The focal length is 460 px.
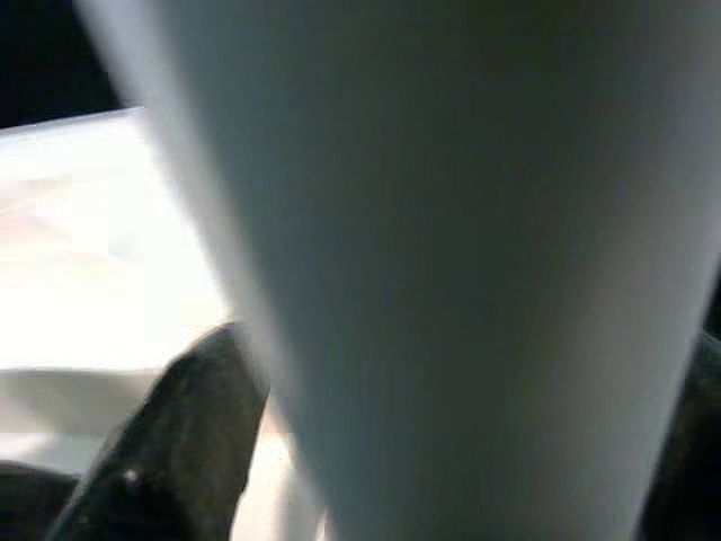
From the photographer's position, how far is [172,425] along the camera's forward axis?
6.2cm

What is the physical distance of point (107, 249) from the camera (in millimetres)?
200

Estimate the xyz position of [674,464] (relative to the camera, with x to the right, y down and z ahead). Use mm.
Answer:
(43, 28, 63)

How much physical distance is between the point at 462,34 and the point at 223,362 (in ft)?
0.184

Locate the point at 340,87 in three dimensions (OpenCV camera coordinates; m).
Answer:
(-0.002, -0.019, 0.048)

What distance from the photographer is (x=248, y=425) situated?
0.076m

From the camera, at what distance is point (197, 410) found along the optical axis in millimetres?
64

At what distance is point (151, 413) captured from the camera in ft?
0.228

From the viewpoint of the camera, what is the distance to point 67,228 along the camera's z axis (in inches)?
8.50

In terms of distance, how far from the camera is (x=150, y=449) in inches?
2.42

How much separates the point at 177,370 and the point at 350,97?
0.193ft

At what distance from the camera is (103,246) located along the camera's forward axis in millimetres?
203

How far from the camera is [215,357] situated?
0.073m

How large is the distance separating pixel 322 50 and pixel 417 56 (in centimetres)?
1.1

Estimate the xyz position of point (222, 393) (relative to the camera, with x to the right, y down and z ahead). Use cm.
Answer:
(-2.1, 1.9, 6.8)

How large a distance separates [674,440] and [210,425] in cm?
6.5
